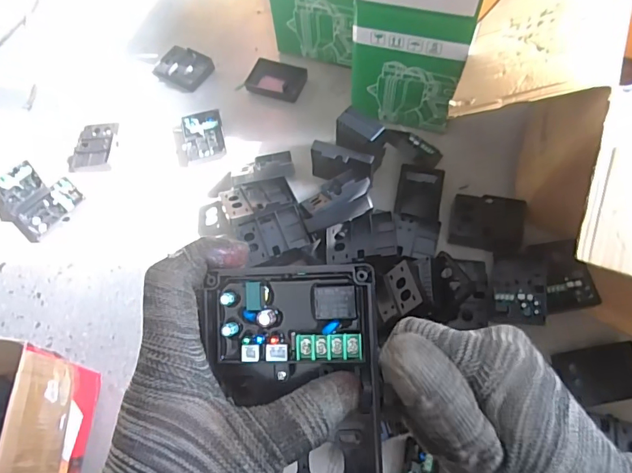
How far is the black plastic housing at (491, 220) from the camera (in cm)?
84.7
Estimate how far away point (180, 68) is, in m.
1.073
